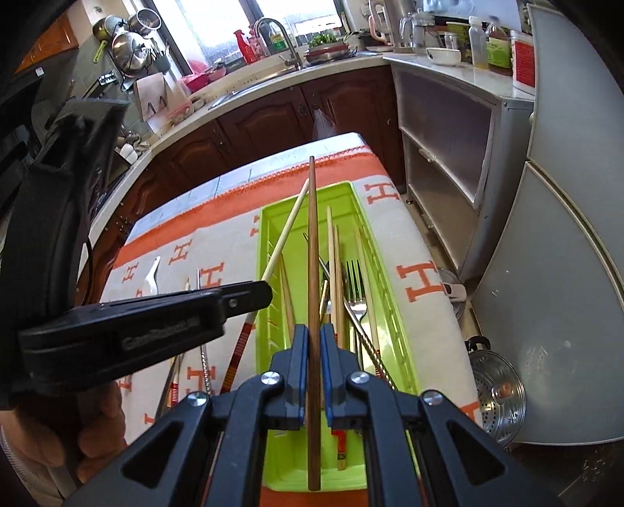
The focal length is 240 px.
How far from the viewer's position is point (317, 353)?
0.114 meters

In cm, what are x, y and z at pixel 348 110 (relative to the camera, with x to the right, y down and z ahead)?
(15.0, -65.9, 82.8)

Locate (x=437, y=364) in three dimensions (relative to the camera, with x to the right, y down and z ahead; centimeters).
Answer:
(10.8, 8.3, 17.5)

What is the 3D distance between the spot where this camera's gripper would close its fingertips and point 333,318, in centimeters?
8.2

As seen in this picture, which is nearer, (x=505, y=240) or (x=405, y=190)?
(x=505, y=240)

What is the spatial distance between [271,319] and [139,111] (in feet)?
4.126

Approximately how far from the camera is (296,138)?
91.3 centimetres

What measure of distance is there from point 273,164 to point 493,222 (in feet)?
1.903

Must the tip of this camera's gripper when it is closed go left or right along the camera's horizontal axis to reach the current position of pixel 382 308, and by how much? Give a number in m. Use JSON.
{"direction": "right", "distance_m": 0.065}

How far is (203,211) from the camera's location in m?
0.432

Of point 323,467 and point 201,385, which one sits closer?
point 323,467

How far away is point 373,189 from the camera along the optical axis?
1.054ft

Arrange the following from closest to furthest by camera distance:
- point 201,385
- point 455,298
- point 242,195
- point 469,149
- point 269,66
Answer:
point 201,385
point 242,195
point 469,149
point 455,298
point 269,66

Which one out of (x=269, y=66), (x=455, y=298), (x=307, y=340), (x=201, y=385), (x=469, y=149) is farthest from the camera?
(x=269, y=66)

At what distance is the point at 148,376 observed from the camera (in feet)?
0.823

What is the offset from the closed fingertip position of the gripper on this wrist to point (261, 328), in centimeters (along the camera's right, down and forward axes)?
(-4.5, 1.4, 6.8)

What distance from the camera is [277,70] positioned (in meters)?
0.998

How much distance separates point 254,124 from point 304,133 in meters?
0.214

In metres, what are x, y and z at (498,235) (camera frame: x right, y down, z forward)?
(0.536, -0.096, 0.533)

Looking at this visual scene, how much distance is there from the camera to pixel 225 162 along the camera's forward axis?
948 mm

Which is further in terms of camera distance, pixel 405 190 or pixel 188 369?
pixel 405 190

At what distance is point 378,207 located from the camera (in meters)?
0.299

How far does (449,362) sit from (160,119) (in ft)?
4.956

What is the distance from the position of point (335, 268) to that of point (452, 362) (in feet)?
0.471

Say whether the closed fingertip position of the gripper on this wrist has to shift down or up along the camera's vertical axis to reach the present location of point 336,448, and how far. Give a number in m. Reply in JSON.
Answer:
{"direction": "down", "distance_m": 0.112}

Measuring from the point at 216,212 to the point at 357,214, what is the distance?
27.6 centimetres

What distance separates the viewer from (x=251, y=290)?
0.474 ft
